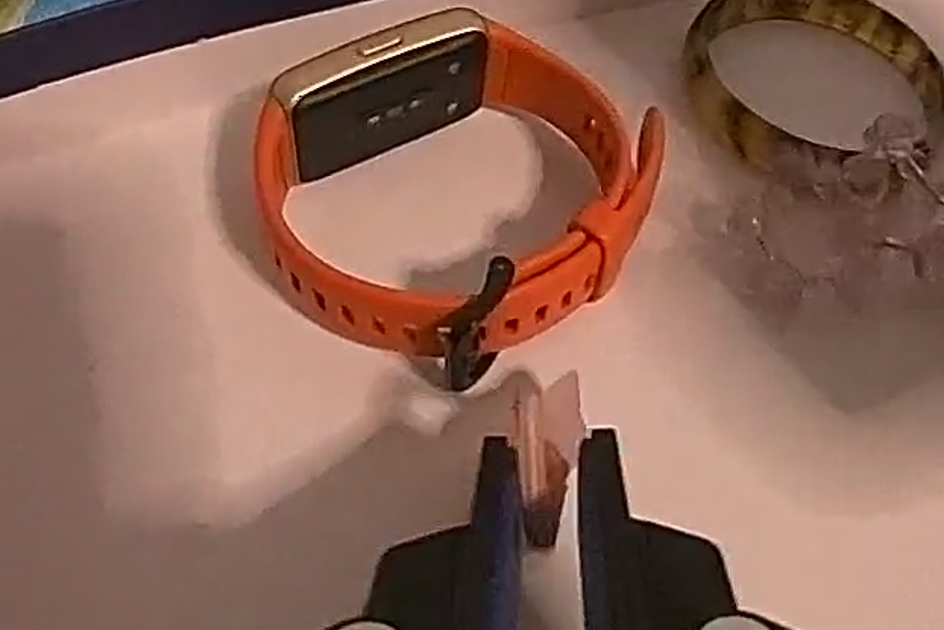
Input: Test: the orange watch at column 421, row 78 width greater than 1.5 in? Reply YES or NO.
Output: YES.
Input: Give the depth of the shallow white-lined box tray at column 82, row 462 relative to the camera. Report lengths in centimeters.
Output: Approx. 13 cm.
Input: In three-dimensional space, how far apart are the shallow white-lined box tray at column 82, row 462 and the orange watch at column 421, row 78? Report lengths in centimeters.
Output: Approx. 9 cm.
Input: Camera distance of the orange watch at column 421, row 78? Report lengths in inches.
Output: Approx. 7 in.
